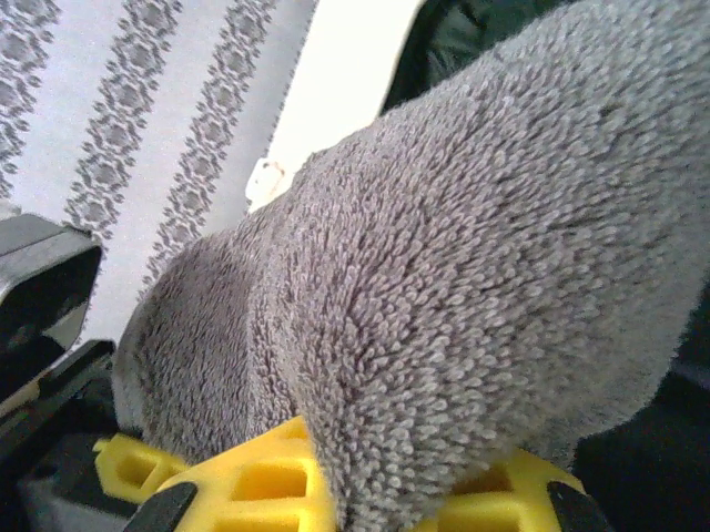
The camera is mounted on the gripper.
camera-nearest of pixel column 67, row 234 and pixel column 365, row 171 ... pixel column 365, row 171
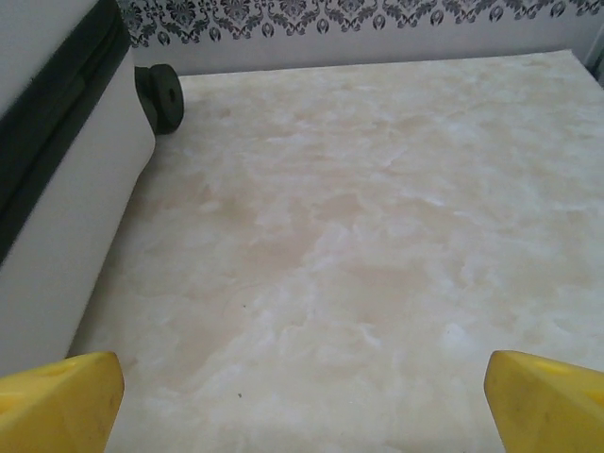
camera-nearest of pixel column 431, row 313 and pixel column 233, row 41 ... pixel column 431, row 313
